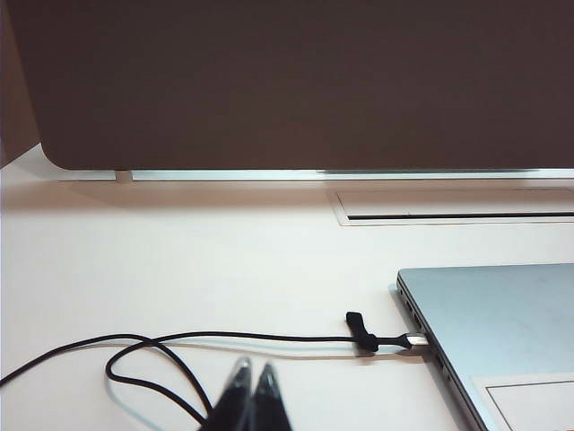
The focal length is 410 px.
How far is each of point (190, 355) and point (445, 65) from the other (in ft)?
1.615

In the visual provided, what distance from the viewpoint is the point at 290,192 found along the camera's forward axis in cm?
60.7

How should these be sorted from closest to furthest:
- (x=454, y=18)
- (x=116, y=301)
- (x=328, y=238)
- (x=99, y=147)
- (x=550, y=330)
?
1. (x=550, y=330)
2. (x=116, y=301)
3. (x=328, y=238)
4. (x=454, y=18)
5. (x=99, y=147)

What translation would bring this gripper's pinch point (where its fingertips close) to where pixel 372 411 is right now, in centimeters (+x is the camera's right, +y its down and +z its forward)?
(6.2, 9.3, 18.0)

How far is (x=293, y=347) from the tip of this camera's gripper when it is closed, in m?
0.239

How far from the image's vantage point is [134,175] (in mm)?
622

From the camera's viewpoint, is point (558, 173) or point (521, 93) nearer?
point (521, 93)

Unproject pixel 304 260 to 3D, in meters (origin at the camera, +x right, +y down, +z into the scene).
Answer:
(0.011, 0.048, 0.439)

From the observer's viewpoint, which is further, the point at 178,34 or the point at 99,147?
the point at 99,147

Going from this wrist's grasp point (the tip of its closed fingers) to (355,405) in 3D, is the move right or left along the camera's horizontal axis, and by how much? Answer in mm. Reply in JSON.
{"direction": "right", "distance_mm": 51}

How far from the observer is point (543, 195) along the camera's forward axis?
622 mm

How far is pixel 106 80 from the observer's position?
0.534m

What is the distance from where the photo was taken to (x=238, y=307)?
36.7 centimetres

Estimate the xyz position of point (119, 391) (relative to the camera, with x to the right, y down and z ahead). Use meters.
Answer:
(-0.121, 0.121, 0.283)

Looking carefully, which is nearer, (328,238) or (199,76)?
(328,238)

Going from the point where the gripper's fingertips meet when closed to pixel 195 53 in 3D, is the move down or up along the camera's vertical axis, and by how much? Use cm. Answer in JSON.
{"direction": "up", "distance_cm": 24.8}

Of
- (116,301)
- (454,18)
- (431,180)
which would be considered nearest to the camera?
(116,301)

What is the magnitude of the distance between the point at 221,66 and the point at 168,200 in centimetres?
19.4

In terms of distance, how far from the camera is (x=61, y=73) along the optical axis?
1.720 feet

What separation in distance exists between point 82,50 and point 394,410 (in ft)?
1.740

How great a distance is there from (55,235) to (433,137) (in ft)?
1.729

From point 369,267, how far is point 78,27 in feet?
1.479

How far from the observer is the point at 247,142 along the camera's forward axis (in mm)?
594

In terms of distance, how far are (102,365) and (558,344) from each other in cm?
34.1

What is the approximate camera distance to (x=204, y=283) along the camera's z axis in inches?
15.66

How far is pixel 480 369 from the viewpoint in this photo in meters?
0.283

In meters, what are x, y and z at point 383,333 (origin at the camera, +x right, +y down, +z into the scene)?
(0.074, 0.098, 0.343)
